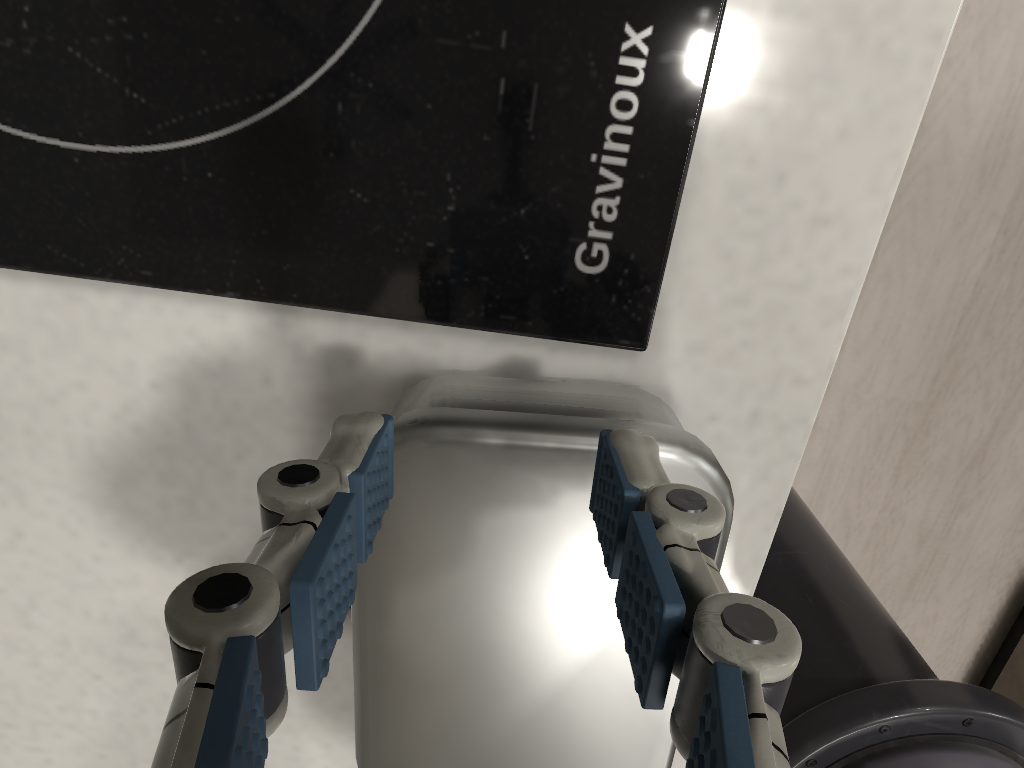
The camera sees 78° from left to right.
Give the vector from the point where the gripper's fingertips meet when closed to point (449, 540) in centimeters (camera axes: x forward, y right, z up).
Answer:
(5.5, -1.5, -2.2)

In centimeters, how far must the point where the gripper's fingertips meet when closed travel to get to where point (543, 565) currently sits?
6.7

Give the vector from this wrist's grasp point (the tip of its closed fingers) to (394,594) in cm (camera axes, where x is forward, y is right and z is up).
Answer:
(6.3, -3.3, -4.1)

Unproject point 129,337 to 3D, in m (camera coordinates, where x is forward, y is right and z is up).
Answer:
(0.225, -0.136, 0.017)

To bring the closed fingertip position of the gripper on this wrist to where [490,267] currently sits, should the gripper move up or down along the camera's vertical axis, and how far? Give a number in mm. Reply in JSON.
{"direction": "up", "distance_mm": 64}

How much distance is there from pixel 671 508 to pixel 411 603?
114 millimetres

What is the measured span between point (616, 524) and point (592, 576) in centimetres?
7.5

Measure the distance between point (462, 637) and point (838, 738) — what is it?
0.227 metres

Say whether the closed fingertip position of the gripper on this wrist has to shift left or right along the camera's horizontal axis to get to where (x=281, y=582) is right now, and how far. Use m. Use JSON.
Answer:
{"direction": "left", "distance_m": 0.033}

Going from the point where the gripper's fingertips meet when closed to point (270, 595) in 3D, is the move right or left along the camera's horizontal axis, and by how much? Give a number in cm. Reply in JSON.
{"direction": "left", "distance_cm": 3.0}

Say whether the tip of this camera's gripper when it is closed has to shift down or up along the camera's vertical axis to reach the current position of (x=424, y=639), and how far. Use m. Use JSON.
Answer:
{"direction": "down", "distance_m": 0.059}

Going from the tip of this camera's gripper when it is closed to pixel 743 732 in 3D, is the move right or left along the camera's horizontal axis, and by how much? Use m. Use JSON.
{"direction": "right", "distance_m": 0.032}

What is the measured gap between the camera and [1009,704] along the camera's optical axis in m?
0.318

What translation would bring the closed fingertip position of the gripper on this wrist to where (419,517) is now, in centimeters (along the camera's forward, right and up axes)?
(5.2, -2.4, -1.5)

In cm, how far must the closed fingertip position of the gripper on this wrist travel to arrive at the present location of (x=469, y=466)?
4.6

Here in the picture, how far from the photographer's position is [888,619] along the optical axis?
1.348ft

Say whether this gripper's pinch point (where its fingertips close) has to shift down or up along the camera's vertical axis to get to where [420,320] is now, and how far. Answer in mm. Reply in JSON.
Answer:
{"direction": "up", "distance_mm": 47}

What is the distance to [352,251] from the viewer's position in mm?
207

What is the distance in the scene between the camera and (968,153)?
3.452ft

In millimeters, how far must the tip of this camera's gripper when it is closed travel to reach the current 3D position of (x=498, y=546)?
61
